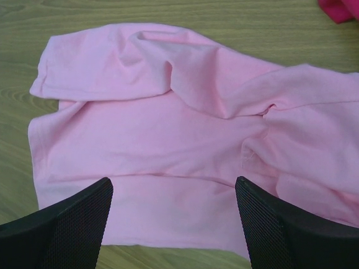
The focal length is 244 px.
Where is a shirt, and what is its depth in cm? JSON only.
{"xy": [168, 142], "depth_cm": 28.4}
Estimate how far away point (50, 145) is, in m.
0.377
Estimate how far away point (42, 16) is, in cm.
41.6
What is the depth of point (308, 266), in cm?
6.3
